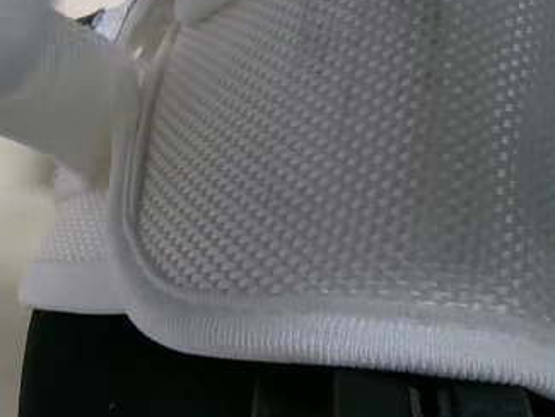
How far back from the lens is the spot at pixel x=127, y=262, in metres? Approximately 0.08 metres
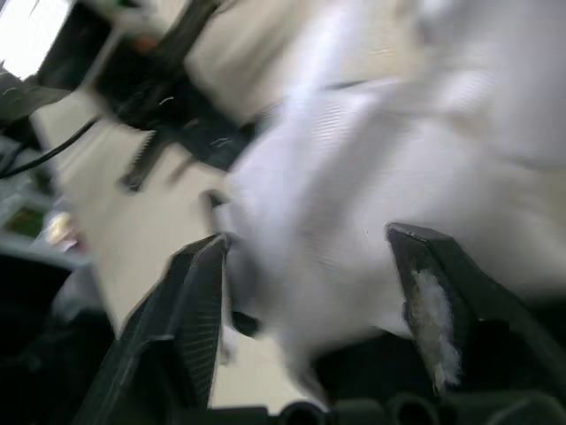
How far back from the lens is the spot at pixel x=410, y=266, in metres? Approximately 0.09 metres
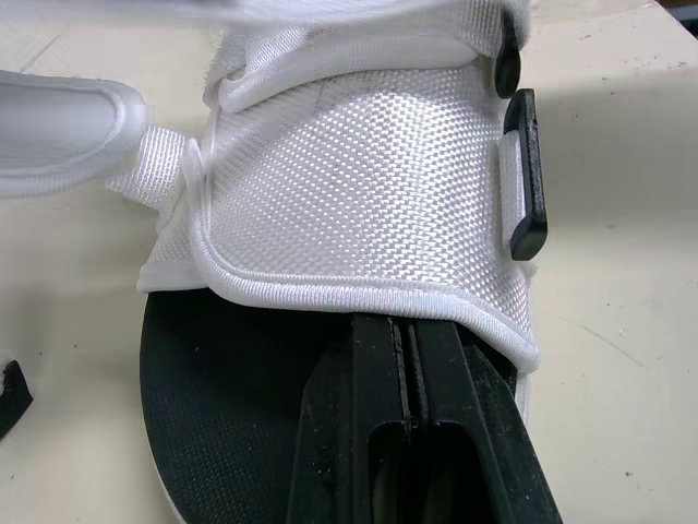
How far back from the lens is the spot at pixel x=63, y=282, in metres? Approximately 0.14 metres
